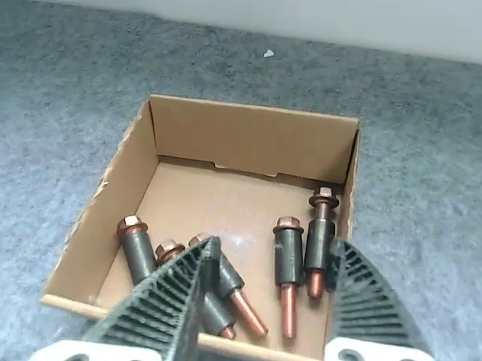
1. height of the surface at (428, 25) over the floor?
2.7 centimetres
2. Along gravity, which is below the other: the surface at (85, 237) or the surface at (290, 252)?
the surface at (290, 252)
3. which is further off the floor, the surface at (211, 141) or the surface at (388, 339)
the surface at (388, 339)
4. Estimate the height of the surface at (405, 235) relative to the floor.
0.0 centimetres
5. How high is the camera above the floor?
22.2 centimetres
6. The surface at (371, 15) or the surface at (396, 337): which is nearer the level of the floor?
the surface at (371, 15)
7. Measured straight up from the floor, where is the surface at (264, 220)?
0.0 centimetres
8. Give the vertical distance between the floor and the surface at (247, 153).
2.2 centimetres
